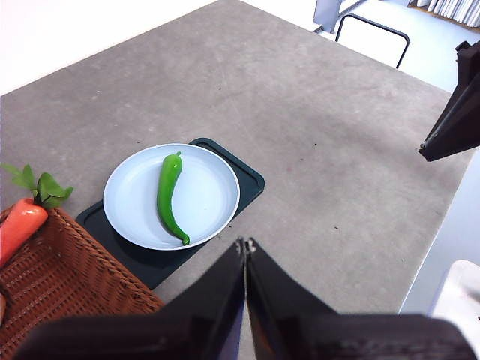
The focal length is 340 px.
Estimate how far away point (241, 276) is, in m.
0.108
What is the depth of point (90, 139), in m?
0.602
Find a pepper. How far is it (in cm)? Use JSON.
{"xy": [170, 170], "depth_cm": 53.7}
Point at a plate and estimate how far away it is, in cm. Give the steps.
Position in the image: (205, 198)
Edge pixels: (103, 197), (238, 197)
Size in pixels = 238 - 103 = 135 px
Physical size ≈ 19.9 cm
Distance from the camera = focal length · physical size / size in pixels = 340 · 19.9 / 135 = 50.1 cm
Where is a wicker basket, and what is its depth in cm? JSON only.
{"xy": [62, 274], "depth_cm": 43.7}
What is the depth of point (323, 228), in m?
0.523
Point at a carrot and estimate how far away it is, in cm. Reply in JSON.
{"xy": [27, 217], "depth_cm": 40.5}
